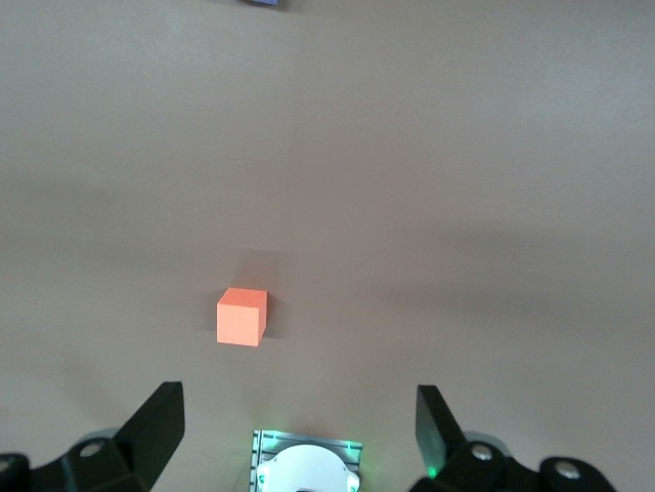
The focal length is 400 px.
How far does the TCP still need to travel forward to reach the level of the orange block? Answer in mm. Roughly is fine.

393

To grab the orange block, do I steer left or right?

left

